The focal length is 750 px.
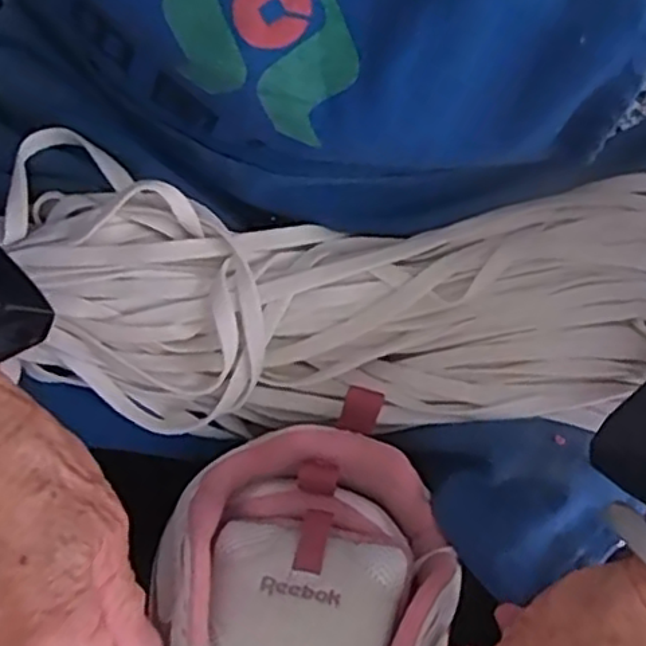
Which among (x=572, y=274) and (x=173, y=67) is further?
(x=572, y=274)

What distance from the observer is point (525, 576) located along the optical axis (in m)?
0.306

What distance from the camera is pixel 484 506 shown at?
317mm

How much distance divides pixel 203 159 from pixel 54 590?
0.176m

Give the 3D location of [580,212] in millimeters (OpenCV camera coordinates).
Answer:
(114, -49, 325)

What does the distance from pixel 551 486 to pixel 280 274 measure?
0.143 metres

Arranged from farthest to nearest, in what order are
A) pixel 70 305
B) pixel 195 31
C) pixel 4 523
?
1. pixel 70 305
2. pixel 195 31
3. pixel 4 523

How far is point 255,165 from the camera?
0.998 ft

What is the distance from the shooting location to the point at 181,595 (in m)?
0.283

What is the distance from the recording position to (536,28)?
0.224 m

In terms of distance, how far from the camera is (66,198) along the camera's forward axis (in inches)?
13.04

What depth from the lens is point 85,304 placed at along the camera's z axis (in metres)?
0.316

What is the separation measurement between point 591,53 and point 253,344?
17.4 centimetres

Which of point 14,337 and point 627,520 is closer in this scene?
point 627,520

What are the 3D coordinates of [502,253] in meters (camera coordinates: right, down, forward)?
(0.077, -0.030, 0.317)

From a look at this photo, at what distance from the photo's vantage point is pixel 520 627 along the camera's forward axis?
0.233 metres

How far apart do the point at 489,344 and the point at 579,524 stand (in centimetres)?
8.3

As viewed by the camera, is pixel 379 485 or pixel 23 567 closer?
pixel 23 567

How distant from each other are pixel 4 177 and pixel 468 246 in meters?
0.204

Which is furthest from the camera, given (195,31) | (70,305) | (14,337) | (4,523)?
(70,305)

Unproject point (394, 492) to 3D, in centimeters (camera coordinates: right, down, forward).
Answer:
(3.1, 7.3, 32.7)

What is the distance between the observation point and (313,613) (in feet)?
0.924

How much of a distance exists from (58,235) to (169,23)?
0.116 m
